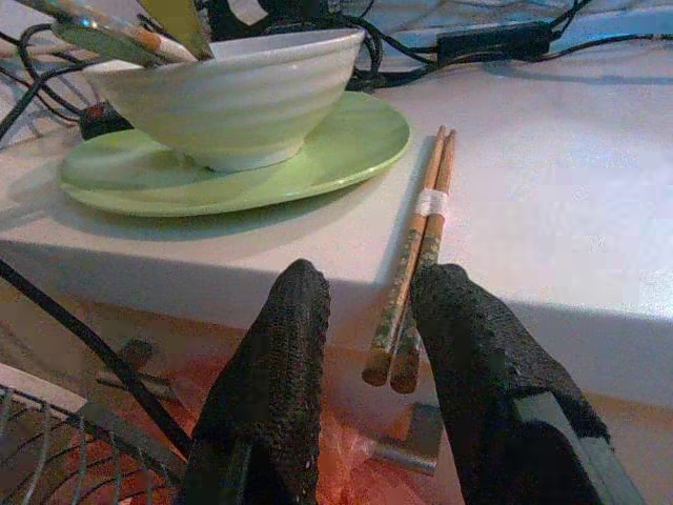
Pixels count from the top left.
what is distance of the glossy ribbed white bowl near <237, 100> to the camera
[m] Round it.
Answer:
Approximately 0.21 m.
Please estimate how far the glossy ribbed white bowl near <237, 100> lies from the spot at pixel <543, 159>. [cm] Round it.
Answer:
roughly 18 cm
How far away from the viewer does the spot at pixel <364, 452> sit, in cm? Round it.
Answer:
Depth: 20 cm.
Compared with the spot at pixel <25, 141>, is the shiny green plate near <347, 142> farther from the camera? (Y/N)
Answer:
N
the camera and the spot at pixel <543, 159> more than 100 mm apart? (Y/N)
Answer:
Y
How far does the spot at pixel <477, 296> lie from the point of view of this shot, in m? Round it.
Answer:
0.08 m or so.
